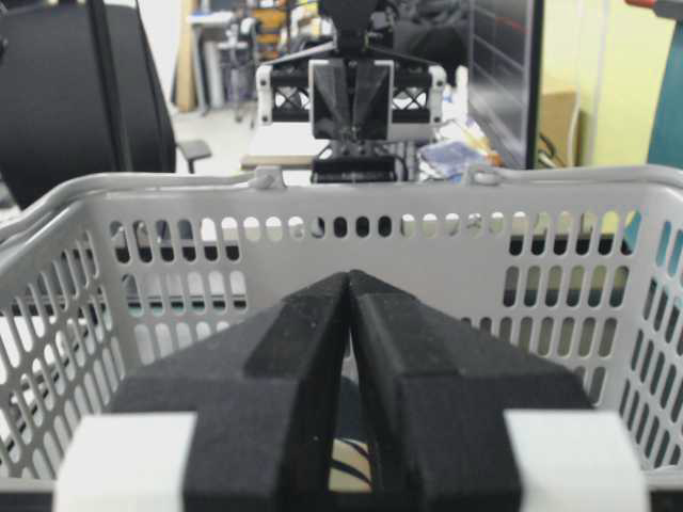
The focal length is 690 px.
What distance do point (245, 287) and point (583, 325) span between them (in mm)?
205

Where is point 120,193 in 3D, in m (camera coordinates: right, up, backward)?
(-0.124, 0.041, -0.397)

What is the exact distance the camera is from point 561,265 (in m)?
0.405

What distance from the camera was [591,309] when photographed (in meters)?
0.409

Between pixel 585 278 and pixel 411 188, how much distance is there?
0.381ft

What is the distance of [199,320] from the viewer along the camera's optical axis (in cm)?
43.0

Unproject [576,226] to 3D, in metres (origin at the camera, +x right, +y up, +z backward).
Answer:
(0.136, 0.022, -0.392)

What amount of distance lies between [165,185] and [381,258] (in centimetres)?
13.1

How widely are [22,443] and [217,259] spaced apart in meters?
0.149

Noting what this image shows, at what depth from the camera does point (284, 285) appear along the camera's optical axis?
0.412m

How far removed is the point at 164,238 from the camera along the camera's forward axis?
40.0 centimetres

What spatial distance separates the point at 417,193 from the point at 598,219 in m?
0.103

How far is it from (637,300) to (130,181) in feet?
0.976

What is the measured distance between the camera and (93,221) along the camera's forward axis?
1.305 ft

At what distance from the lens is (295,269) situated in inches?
15.99

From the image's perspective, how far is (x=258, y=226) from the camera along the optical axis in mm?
400

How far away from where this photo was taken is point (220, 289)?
1.363 feet

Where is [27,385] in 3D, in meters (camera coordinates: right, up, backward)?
(-0.145, -0.056, -0.324)
